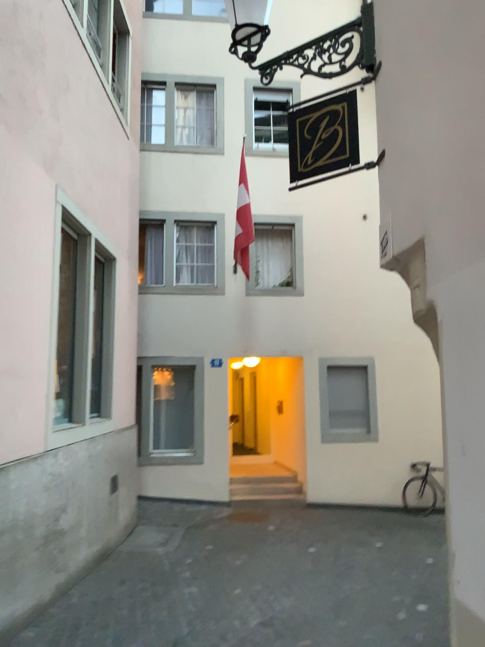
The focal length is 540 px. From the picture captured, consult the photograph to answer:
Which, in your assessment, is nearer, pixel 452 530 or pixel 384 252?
pixel 452 530

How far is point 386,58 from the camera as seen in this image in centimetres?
299

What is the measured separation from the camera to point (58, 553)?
4508 mm

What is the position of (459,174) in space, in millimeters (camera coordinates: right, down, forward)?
(843, -549, 2076)

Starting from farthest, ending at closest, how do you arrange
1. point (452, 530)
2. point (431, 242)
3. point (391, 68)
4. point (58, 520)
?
point (58, 520), point (391, 68), point (431, 242), point (452, 530)

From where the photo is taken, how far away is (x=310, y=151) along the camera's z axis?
139 inches

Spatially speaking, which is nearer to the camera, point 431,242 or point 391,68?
point 431,242

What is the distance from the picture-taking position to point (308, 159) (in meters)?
3.52

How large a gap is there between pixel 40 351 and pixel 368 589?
3513 mm

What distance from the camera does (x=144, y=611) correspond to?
4.14 m

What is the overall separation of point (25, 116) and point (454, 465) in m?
3.83

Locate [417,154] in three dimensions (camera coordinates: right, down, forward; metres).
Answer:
(0.82, -0.76, 2.52)

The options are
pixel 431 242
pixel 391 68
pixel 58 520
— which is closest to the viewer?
pixel 431 242

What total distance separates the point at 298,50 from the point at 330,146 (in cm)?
84

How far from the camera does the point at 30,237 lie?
4.15 metres

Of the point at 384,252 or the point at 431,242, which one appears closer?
the point at 431,242

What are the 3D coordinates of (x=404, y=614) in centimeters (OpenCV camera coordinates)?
(129, 236, 426)

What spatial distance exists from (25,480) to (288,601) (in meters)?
2.33

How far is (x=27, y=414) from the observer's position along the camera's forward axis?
4059 millimetres

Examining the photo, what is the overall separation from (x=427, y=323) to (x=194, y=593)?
10.9ft

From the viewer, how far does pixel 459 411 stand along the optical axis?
210 centimetres

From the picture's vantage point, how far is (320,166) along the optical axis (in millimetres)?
3449

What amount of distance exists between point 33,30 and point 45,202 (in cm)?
134
